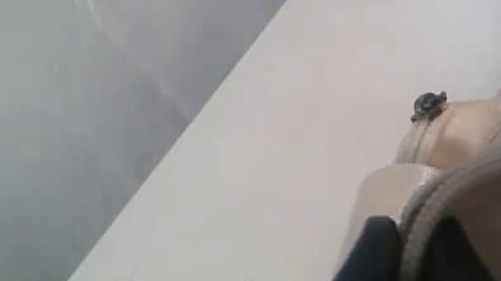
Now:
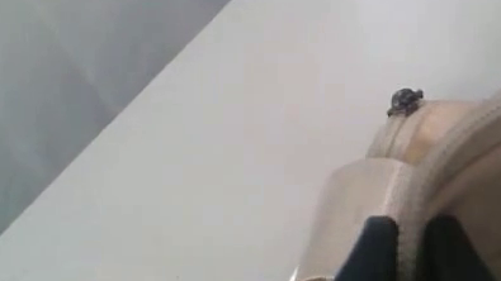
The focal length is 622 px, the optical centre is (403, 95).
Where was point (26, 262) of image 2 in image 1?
[114, 268]
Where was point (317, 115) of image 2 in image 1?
[372, 110]
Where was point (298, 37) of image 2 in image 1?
[350, 32]
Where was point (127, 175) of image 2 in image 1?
[199, 180]
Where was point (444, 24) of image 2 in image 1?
[494, 7]
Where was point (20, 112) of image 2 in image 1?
[102, 126]
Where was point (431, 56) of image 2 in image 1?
[482, 41]
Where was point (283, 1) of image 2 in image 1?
out of view
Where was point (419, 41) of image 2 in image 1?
[469, 26]
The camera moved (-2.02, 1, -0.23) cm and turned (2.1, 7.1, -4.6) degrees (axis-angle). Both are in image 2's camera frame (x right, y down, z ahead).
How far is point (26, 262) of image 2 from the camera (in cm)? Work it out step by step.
In image 1: (114, 268)
Lens distortion: small
Corrected for the turn = (114, 268) rotated by (-2.1, -7.1, 4.6) degrees = (-5, 277)
Shift in x = -5 - 26 = -31 px
Pixels from centre = -5 - 403 = -408 px
Depth = (focal length × move right - pixels from centre × move ahead) / shift = (622 × (-2.02) - (-408) × (-0.23)) / (-31) = (-1256.44 - 93.84) / (-31) = -1350.28 / (-31) = 43.6 cm
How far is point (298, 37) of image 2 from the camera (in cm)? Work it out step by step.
In image 1: (350, 32)
Lens distortion: small
Corrected for the turn = (350, 32) rotated by (-2.1, -7.1, 4.6) degrees = (276, 47)
Shift in x = 276 - 298 = -22 px
Pixels from centre = 276 - 403 = -127 px
Depth = (focal length × move right - pixels from centre × move ahead) / shift = (622 × (-2.02) - (-127) × (-0.23)) / (-22) = (-1256.44 - 29.21) / (-22) = -1285.65 / (-22) = 58.4 cm
